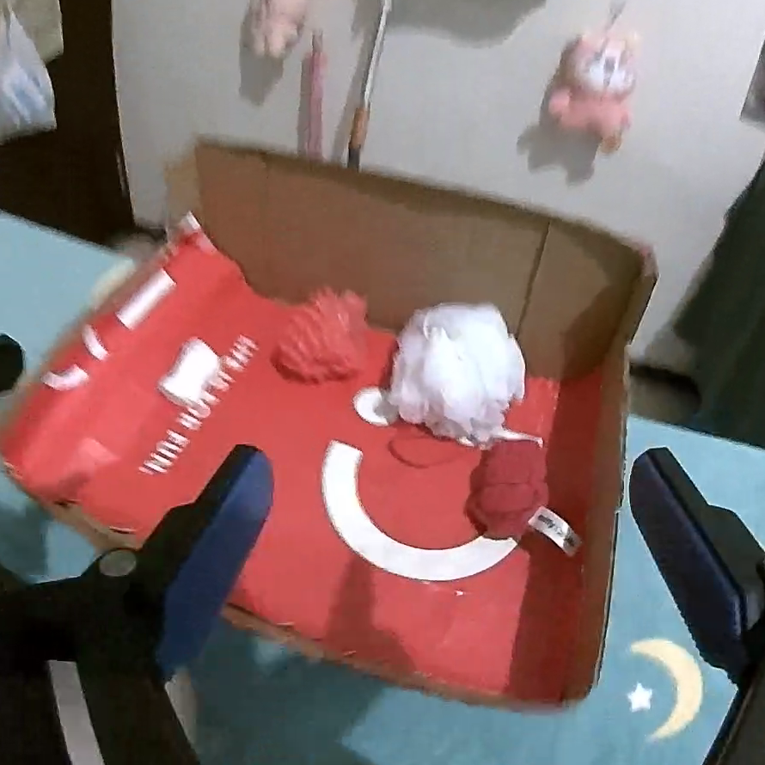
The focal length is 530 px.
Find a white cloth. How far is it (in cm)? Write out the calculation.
Location: (459, 363)
Endpoints: (448, 437), (472, 306)
Span in pixels = √((472 − 448)² + (437 − 306)²) = 133 px
True span ≈ 8.8 cm
Distance = focal length × true span / span in pixels = 530 × 8.8 / 133 = 35.1 cm
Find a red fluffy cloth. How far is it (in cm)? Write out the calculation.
Location: (325, 332)
Endpoints: (316, 381), (327, 289)
Span in pixels = √((327 − 316)² + (381 − 289)²) = 93 px
True span ≈ 6.6 cm
Distance = focal length × true span / span in pixels = 530 × 6.6 / 93 = 37.6 cm
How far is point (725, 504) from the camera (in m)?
0.341
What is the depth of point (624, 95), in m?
0.989
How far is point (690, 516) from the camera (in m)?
0.081
